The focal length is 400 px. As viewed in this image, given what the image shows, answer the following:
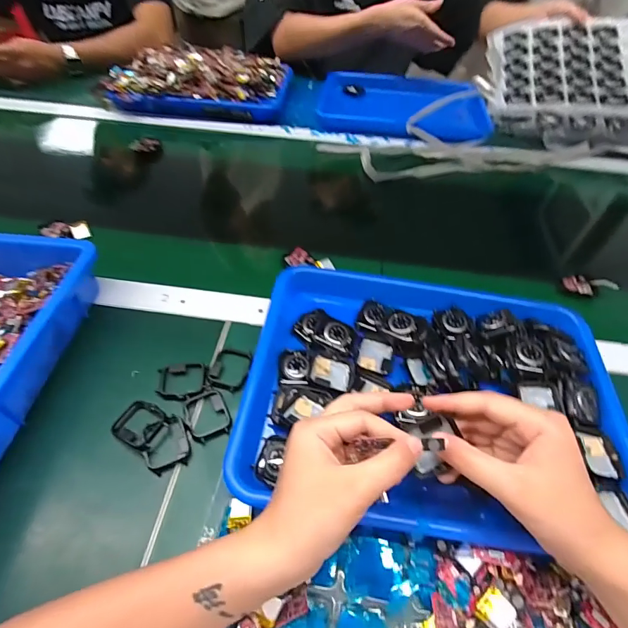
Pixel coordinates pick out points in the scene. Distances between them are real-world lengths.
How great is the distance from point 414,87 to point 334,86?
0.17m

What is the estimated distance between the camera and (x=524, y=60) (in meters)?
0.77

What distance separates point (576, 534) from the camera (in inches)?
9.10

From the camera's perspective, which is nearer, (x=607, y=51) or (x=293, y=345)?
(x=293, y=345)

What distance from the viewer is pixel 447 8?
1021 mm

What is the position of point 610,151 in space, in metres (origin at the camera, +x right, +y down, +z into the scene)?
(0.505, -0.276, 0.675)

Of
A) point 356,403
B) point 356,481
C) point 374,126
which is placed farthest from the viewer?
point 374,126

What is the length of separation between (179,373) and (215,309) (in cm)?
8.8

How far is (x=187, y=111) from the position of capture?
752 mm

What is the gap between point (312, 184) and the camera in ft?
4.17

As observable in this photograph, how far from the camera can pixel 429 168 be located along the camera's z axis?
2.171 ft

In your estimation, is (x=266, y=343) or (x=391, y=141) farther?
(x=391, y=141)

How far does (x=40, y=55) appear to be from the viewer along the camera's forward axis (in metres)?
0.81

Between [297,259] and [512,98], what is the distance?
0.55 m

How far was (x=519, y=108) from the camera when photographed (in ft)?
2.35

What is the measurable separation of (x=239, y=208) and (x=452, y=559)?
1.49m

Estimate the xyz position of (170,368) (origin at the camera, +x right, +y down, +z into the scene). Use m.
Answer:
(-0.142, 0.054, 0.391)

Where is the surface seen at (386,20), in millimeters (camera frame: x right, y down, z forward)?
(142, -580, 782)

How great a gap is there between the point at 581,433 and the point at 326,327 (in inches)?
9.38

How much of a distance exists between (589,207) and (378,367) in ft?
5.32

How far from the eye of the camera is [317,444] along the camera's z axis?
0.813ft

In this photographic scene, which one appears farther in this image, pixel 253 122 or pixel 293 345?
pixel 253 122

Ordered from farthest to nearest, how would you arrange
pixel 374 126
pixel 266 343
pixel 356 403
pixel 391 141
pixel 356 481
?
pixel 374 126 > pixel 391 141 > pixel 266 343 > pixel 356 403 > pixel 356 481
